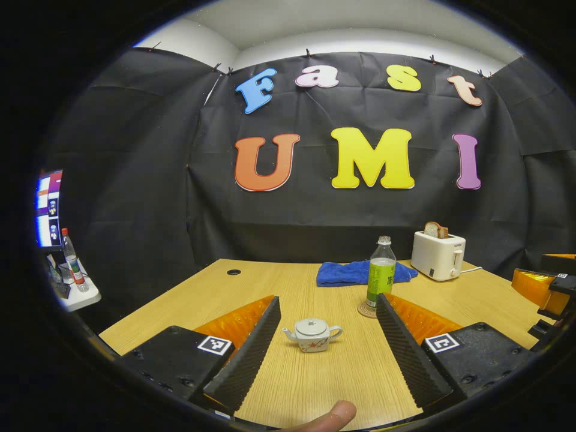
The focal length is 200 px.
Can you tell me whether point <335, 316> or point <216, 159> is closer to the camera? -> point <335, 316>
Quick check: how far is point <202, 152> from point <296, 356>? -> 1006 mm
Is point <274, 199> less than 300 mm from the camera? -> no
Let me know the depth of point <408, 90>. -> 621 mm
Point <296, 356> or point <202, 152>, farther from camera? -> point <202, 152>
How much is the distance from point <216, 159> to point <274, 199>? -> 388 mm
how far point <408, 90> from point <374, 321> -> 1106 mm
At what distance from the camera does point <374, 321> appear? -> 325 mm
